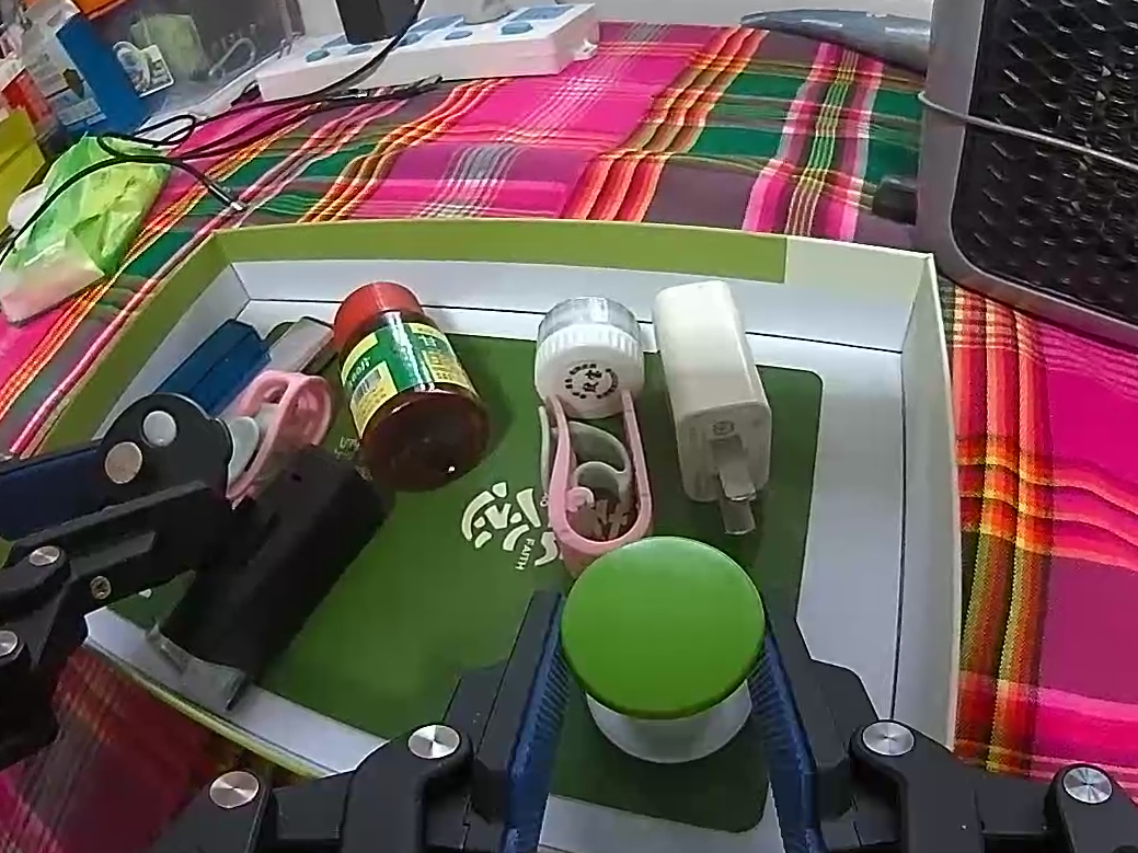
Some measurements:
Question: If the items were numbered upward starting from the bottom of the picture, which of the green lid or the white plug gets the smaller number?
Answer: the green lid

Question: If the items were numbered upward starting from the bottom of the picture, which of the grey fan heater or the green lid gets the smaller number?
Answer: the green lid

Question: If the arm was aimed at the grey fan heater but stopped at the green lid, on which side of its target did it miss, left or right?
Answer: left

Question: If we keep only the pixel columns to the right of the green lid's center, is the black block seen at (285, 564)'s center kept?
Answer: no

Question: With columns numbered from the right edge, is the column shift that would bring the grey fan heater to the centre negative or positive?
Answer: positive

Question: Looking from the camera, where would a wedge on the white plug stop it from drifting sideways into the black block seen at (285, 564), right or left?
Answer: left

